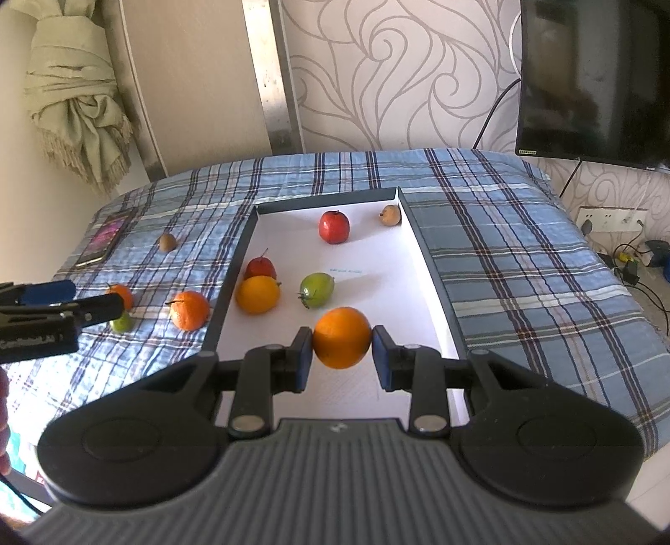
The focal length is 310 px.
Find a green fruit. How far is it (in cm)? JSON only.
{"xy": [316, 289], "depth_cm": 25.4}
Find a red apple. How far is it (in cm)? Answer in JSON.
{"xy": [334, 227], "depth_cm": 32.5}
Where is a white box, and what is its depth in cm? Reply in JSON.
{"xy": [436, 294], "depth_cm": 22.8}
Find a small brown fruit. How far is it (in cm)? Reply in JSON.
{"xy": [390, 215], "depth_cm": 34.4}
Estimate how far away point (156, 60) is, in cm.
47.1
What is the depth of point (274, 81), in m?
0.506
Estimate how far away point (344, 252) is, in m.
0.325
